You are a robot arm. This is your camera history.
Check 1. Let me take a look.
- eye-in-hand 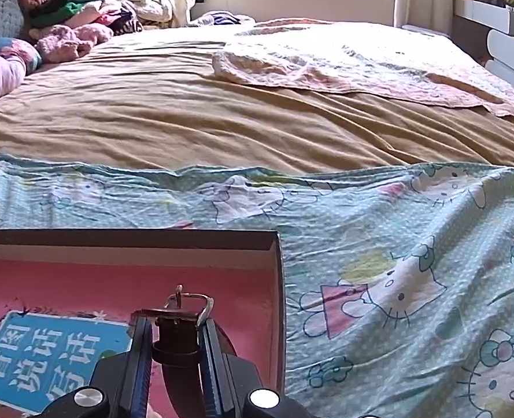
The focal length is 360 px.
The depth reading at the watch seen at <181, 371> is 104mm.
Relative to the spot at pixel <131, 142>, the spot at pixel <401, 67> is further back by 259mm.
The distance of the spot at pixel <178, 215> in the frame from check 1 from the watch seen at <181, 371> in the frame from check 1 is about 250mm.
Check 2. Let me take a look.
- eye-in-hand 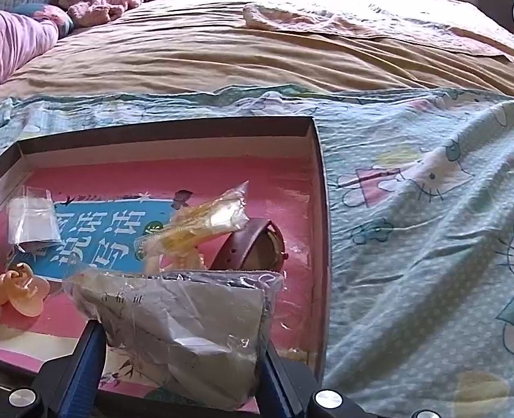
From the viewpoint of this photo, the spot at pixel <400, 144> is 299mm away.
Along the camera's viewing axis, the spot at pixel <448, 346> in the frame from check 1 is 204mm out.
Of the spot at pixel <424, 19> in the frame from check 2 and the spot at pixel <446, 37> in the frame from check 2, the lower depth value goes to the spot at pixel <446, 37> in the frame from check 2.
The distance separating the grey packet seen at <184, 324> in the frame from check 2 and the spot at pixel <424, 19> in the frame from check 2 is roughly 1037mm.
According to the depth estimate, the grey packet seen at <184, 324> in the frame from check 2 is 99mm from the camera.
